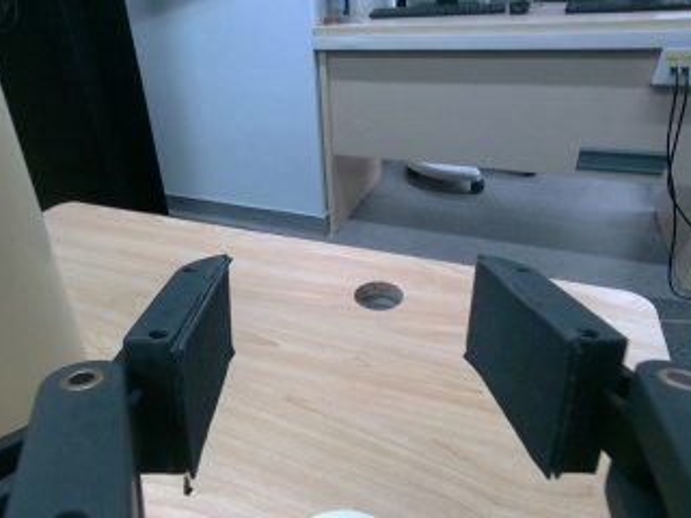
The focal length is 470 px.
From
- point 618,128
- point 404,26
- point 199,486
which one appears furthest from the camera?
point 404,26

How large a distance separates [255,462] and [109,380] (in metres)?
0.287

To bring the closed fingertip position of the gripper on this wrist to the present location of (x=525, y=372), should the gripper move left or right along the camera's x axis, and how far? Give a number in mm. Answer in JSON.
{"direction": "right", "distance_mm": 31}

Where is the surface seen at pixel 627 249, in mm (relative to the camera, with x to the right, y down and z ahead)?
(952, -33, 1656)

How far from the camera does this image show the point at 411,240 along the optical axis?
5.755ft

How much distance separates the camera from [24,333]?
0.515ft

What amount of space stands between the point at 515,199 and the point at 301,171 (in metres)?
0.908

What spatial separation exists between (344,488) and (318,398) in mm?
79

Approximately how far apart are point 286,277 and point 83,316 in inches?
8.51

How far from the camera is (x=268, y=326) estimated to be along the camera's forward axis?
44.6 cm

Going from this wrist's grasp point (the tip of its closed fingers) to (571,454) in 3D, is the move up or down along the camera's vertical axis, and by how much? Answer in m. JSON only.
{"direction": "down", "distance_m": 0.023}

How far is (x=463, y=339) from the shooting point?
42.4 cm

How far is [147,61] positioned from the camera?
1.713 metres

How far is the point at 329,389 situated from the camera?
0.377m

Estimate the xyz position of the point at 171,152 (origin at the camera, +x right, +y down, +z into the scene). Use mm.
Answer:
(-727, -446, 1902)

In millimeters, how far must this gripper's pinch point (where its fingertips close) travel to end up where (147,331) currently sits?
53

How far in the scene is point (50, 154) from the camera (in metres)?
1.563

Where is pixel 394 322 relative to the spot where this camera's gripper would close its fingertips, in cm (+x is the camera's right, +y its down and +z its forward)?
(4.4, 5.1, 33.3)

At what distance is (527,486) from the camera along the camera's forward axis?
304mm

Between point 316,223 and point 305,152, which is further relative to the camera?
point 316,223

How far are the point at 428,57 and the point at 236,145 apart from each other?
779 millimetres

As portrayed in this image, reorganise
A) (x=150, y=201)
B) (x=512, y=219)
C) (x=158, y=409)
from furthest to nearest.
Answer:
(x=512, y=219) > (x=150, y=201) > (x=158, y=409)

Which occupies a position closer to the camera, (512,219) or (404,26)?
(404,26)

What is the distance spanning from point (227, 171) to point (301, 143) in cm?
36.9

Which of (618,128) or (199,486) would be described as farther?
(618,128)

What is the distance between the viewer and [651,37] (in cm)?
116.5

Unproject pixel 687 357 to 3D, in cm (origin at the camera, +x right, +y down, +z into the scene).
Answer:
(85.9, 24.8, 123.9)
